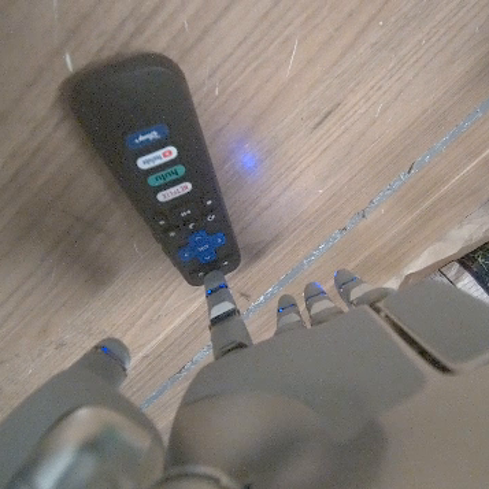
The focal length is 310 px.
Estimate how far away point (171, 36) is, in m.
0.12
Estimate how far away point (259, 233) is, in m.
0.23
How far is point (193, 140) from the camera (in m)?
0.13
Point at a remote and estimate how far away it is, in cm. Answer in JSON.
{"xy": [132, 103], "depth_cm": 11.2}
